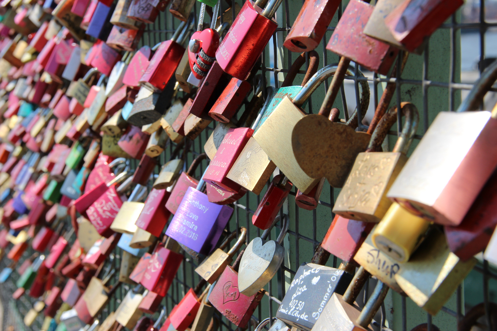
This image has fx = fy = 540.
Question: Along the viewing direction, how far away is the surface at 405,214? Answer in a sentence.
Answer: By my estimate, the surface at 405,214 is 229 mm from the camera.

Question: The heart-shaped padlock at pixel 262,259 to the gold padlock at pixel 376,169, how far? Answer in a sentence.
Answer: Measured point to point, the heart-shaped padlock at pixel 262,259 and the gold padlock at pixel 376,169 are 117 mm apart.

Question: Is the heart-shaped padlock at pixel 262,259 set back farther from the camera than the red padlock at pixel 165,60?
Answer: Nope

